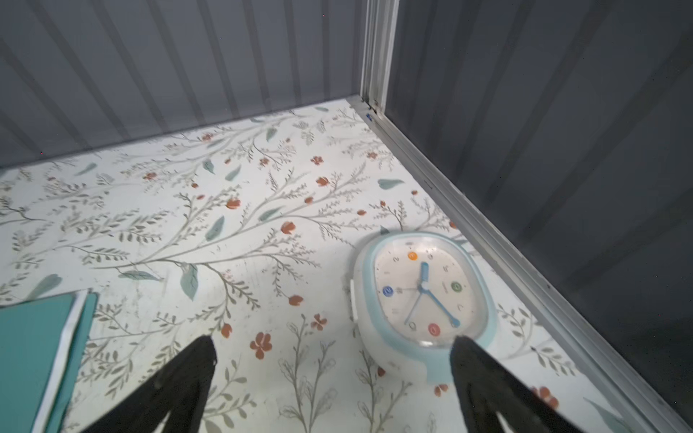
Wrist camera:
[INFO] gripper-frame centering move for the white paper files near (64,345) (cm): 20 left, then 8 down
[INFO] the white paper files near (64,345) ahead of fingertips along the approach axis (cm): 6
